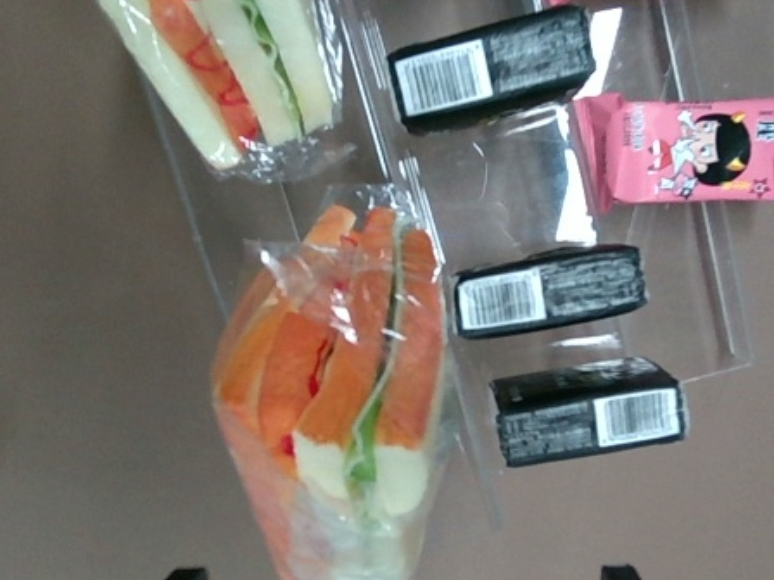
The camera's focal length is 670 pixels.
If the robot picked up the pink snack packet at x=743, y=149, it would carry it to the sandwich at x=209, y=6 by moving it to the left in the frame.
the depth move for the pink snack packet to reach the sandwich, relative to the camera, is closer
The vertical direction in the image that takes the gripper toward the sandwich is up.
